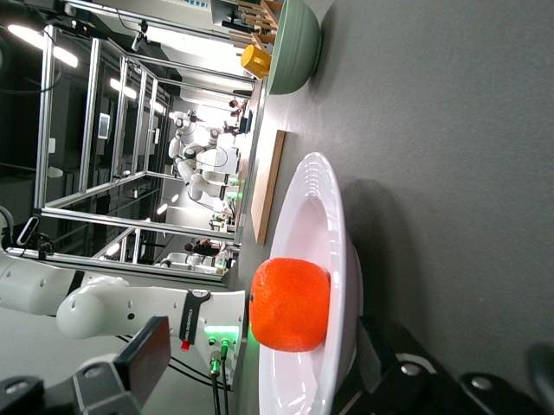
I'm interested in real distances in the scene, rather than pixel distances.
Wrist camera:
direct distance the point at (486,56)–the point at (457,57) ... 1.9 cm
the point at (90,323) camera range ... 67.2 cm
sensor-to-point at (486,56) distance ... 13.1 cm
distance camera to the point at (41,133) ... 191.5 cm
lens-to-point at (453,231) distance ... 13.4 cm
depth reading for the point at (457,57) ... 14.9 cm
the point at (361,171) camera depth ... 24.1 cm
